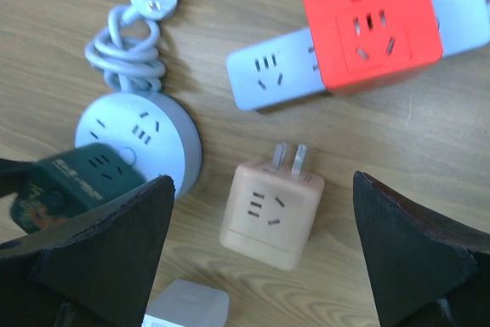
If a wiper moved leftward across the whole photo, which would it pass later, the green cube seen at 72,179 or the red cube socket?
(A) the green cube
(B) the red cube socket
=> (A)
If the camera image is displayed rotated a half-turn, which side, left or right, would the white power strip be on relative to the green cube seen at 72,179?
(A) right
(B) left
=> (B)
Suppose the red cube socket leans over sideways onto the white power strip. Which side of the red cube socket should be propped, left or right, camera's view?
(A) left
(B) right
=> (A)
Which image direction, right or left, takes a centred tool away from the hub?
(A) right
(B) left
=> (A)
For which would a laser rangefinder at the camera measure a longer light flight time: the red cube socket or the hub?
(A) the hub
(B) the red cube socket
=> (A)
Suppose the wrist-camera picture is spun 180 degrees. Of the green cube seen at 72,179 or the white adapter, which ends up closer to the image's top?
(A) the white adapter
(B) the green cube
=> (A)
